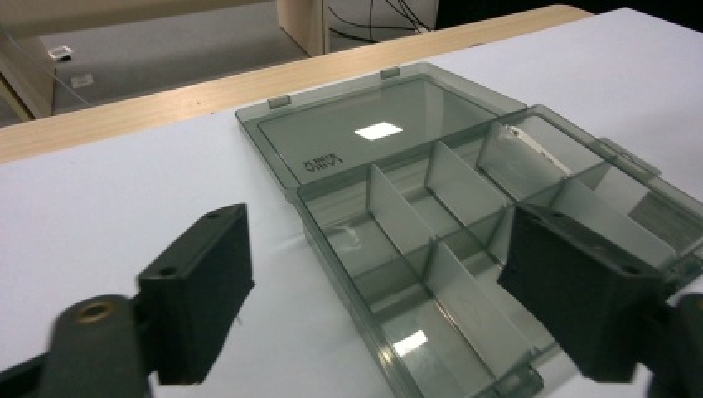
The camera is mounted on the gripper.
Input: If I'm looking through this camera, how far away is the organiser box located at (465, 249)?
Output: 0.205 meters.
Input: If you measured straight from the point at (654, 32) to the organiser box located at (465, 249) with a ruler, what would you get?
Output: 0.503 meters.
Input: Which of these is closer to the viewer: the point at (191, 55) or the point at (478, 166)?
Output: The point at (478, 166).
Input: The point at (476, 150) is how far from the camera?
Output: 0.261 meters.
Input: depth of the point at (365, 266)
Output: 0.213 meters.
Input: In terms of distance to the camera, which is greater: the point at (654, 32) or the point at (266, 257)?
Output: The point at (654, 32).
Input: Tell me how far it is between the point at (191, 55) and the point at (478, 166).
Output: 1.959 meters.
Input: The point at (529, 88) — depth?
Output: 0.366 meters.
